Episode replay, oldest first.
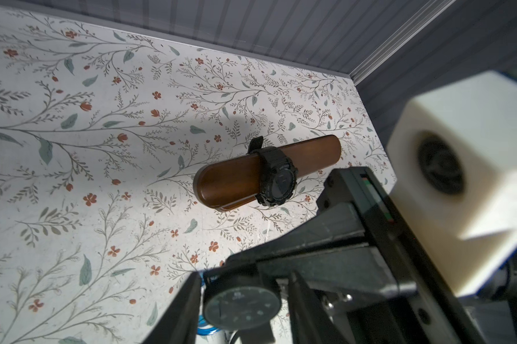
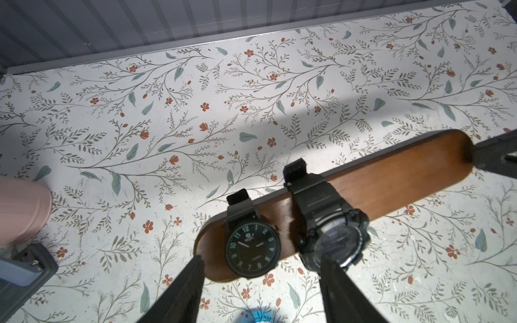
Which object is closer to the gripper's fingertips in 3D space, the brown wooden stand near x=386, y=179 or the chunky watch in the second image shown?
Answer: The chunky watch.
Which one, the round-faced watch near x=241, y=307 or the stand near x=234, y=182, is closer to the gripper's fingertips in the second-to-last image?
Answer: The round-faced watch.
